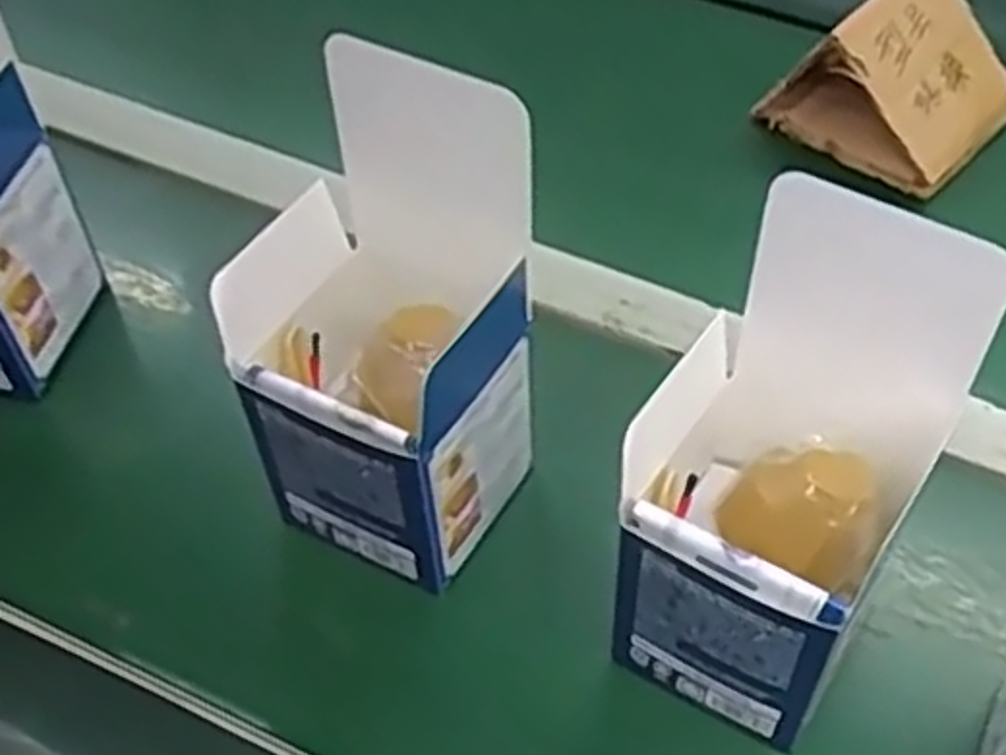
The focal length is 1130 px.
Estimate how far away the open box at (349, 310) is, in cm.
43.6
